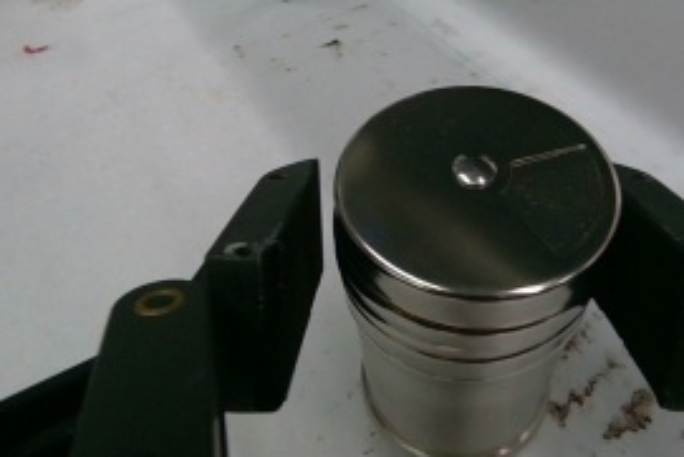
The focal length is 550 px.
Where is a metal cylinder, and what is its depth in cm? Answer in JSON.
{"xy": [478, 190], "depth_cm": 7.4}
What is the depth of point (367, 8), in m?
0.26
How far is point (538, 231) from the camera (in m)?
0.07
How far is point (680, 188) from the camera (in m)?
0.18
